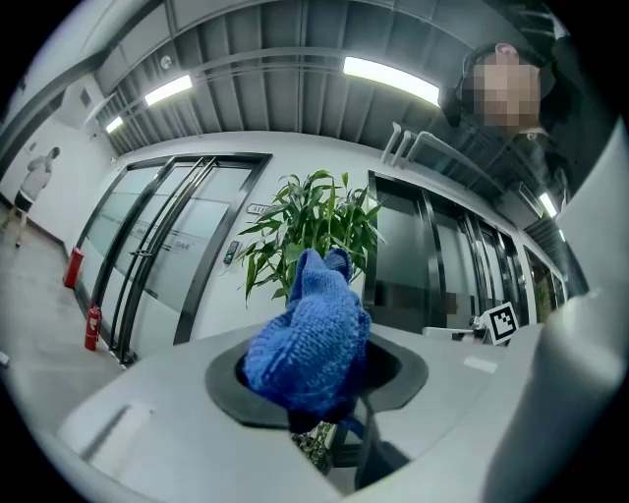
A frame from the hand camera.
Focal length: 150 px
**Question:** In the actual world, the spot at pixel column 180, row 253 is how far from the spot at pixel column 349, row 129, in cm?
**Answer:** 251.2

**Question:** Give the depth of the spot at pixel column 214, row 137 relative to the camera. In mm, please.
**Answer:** 1848

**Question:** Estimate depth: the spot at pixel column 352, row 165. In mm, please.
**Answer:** 1572

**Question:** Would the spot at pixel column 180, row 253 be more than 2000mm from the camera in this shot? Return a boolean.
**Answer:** False

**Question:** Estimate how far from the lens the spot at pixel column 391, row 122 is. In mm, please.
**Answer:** 1452

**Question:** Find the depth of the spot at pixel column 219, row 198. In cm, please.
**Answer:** 134.8

